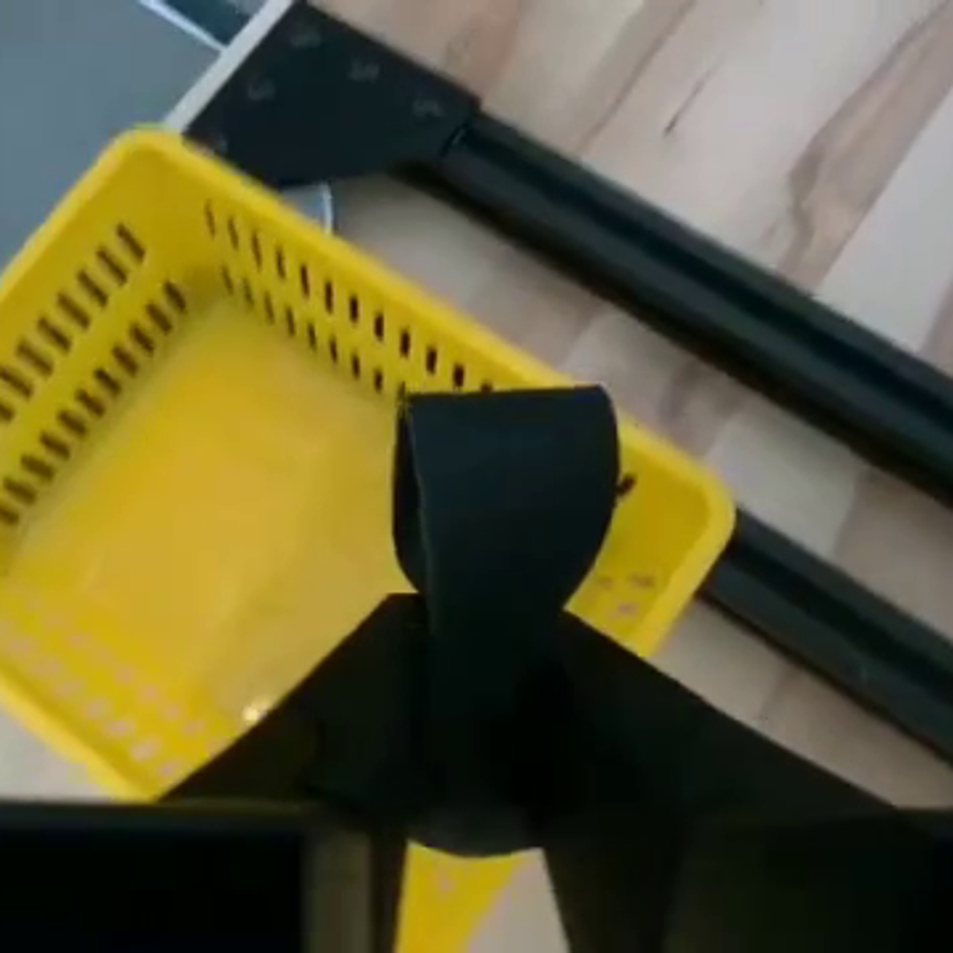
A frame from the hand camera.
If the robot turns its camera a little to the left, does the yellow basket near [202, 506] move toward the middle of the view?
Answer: yes
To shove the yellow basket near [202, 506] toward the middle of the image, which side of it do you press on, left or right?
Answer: left
